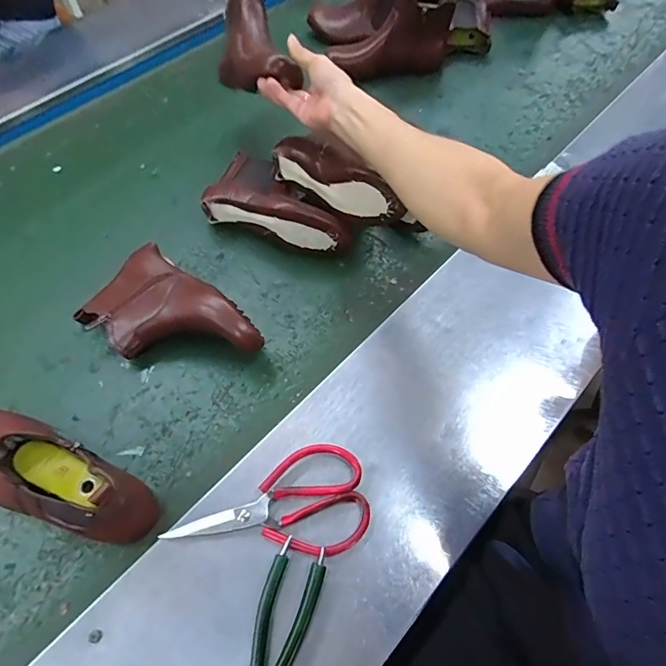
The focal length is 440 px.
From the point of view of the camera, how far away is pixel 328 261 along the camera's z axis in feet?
2.137

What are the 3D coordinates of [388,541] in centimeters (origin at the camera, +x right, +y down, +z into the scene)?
(5.7, 21.2, 42.9)

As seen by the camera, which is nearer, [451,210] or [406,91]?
[451,210]

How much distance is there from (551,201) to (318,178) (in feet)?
1.279

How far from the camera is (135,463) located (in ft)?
1.638

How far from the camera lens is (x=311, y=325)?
23.31 inches

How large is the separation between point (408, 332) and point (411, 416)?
0.373ft

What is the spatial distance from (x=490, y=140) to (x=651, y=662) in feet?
2.533

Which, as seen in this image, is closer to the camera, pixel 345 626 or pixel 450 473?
pixel 345 626

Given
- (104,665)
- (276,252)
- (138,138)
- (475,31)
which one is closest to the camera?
(104,665)

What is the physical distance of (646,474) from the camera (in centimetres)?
19.9

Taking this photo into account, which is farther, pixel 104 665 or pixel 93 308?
pixel 93 308

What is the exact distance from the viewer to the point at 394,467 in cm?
46.5

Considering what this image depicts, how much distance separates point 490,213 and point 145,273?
0.422m

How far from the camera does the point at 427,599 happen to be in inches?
15.61

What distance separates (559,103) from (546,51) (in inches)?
7.00

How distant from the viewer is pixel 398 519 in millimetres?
439

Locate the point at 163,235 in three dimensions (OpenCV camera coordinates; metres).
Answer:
(-0.264, -0.150, 0.691)

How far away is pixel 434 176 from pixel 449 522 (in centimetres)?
34.2

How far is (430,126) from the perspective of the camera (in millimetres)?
822

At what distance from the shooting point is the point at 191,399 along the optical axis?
0.540 metres

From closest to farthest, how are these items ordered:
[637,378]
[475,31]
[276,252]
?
[637,378] < [276,252] < [475,31]

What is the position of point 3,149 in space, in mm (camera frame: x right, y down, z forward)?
(-579, -319, 792)
